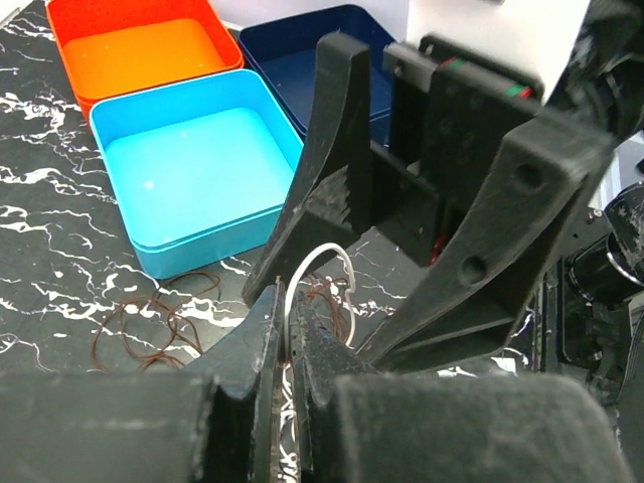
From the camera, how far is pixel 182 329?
377mm

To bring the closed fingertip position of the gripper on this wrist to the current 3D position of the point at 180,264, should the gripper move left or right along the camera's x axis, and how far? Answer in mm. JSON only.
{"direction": "left", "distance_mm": 116}

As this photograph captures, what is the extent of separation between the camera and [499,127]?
0.133 meters

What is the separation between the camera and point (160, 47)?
552 millimetres

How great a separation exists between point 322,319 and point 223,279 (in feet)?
0.329

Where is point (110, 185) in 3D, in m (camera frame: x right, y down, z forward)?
(-0.221, -0.058, 0.438)

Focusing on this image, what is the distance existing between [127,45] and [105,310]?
363 mm

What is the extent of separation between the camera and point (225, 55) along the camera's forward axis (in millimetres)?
538

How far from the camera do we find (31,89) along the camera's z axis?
1.593 feet

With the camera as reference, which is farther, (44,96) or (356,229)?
(44,96)

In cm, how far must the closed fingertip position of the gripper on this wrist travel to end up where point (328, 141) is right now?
6.2

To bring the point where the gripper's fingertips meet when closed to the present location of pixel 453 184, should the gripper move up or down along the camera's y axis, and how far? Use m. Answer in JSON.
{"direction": "up", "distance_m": 0.039}

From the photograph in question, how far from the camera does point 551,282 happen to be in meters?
0.461

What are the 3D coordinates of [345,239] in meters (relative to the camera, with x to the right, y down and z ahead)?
(0.011, -0.001, 0.208)

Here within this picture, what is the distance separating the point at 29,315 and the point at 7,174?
16.4cm

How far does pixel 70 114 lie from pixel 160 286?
247 mm

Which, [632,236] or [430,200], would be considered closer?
[430,200]

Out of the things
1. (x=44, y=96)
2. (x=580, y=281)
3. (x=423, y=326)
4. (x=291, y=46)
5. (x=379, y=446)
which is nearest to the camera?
(x=379, y=446)

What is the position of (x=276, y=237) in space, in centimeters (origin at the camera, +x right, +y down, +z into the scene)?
(-2.0, -0.1, 18.6)

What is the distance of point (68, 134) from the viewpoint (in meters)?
0.462

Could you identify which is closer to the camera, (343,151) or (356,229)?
(343,151)

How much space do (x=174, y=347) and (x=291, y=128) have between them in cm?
23.9

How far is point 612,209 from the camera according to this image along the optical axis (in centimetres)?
39.6

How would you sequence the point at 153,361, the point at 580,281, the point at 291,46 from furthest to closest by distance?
the point at 291,46
the point at 580,281
the point at 153,361

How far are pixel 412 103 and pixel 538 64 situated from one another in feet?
0.149

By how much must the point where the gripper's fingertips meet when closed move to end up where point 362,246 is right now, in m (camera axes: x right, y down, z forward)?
(0.054, -0.014, 0.304)

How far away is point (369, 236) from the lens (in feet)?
1.506
